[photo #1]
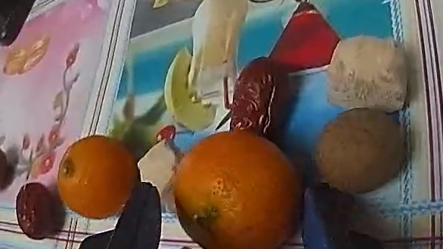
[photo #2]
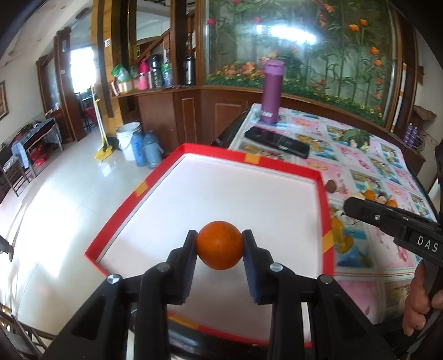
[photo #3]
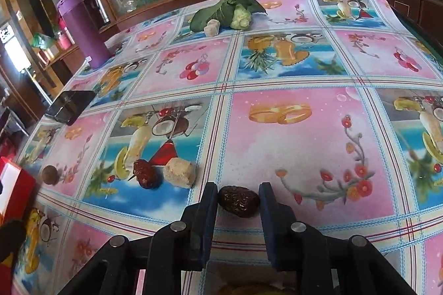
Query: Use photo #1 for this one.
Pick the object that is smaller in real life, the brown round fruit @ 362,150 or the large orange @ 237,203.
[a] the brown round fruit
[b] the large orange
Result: [a]
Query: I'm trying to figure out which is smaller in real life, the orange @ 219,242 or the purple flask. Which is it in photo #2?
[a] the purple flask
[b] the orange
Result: [b]
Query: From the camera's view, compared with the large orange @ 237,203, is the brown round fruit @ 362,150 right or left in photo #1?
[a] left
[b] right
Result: [b]
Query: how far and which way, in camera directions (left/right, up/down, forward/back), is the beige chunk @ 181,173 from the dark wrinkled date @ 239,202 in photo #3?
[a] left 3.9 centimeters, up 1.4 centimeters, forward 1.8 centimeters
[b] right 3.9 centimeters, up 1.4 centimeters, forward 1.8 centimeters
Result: [a]
